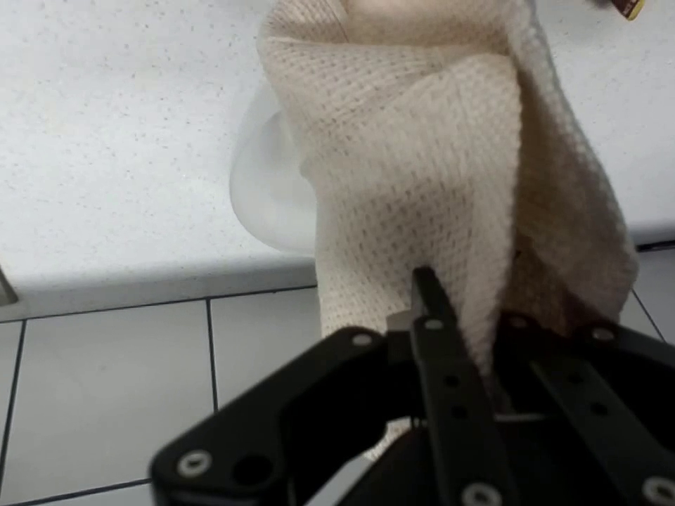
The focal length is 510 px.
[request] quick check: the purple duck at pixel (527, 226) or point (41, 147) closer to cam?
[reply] Can't see any purple duck.
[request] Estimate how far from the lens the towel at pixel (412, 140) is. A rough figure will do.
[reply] 0.14 meters.
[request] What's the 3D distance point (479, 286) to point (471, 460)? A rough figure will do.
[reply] 0.07 meters.
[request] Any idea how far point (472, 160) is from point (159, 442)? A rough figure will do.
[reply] 0.51 meters.
